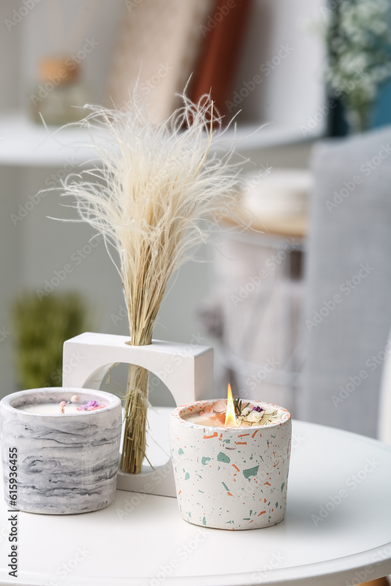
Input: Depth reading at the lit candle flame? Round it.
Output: 29 inches
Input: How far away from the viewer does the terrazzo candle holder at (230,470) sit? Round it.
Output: 28 inches
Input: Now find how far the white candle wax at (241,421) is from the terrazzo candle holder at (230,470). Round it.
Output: 2 inches
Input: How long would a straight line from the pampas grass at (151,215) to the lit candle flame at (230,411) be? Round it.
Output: 6 inches
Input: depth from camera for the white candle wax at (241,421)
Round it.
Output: 30 inches
